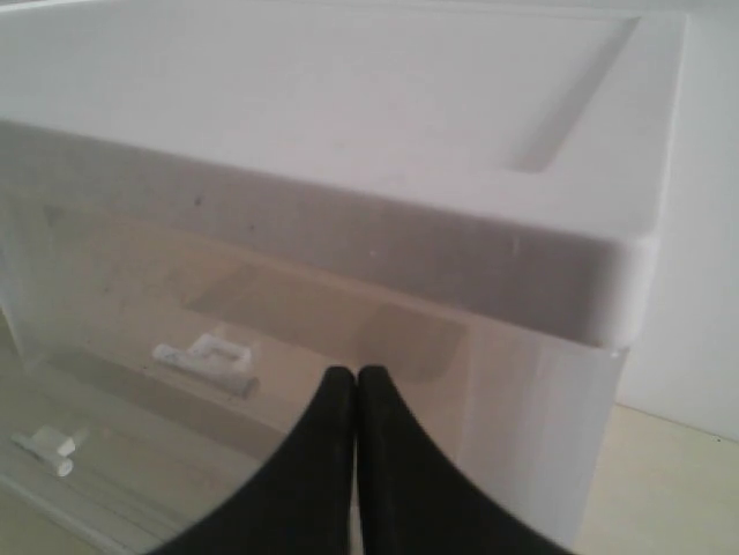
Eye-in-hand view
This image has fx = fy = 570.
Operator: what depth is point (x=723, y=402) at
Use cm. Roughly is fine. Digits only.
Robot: 31
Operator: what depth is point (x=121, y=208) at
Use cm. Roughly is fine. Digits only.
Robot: 12
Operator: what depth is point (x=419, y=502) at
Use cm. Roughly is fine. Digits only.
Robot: 7
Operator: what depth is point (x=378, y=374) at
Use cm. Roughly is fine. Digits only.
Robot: 11
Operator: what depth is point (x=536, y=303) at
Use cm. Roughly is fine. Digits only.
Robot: 8
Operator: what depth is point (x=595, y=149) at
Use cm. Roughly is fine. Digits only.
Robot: 10
